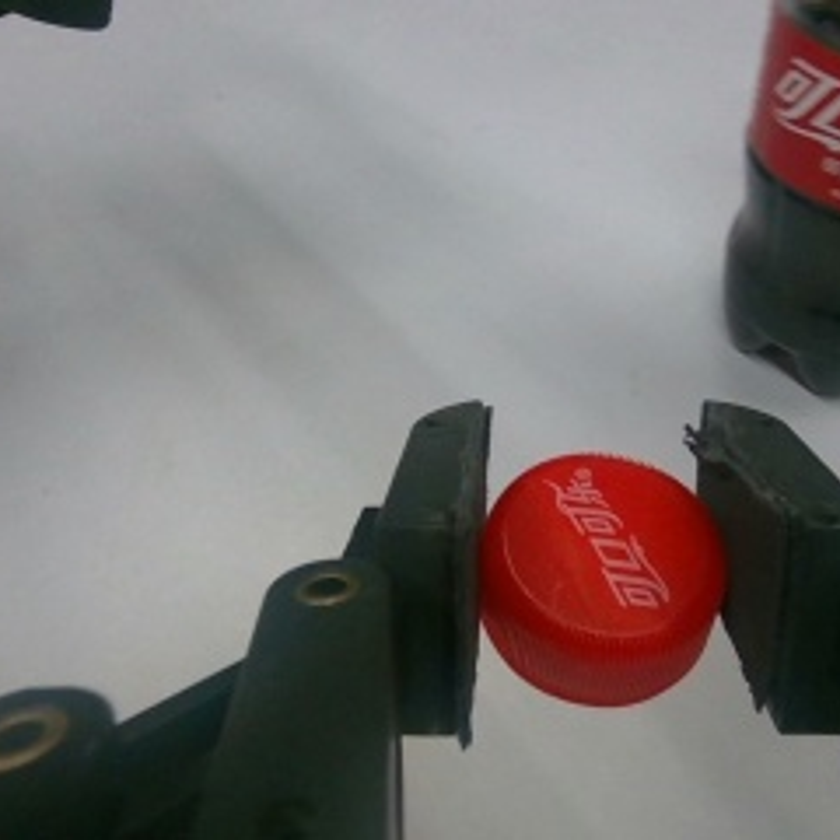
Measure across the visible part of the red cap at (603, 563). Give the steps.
Physical size ≈ 2.5 cm
Opposite edges: (603, 456), (603, 705)
Apparent size = 705 - 456 = 249 px
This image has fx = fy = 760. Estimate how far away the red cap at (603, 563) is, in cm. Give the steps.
Distance = focal length × physical size / apparent size = 760 × 2.5 / 249 = 7.6 cm
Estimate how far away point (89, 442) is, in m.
0.225
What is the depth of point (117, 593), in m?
0.196
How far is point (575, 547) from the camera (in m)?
0.075
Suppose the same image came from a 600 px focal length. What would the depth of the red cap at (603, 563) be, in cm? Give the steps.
Distance = focal length × physical size / apparent size = 600 × 2.5 / 249 = 6.0 cm
